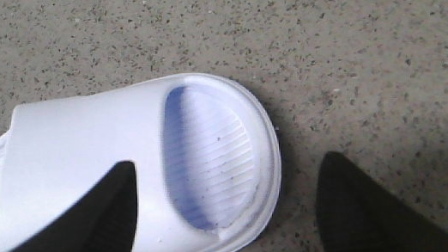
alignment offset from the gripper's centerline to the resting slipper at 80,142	Left 2.7 inches, down 1.1 inches.
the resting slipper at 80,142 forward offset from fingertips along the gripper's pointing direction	3.0 inches.
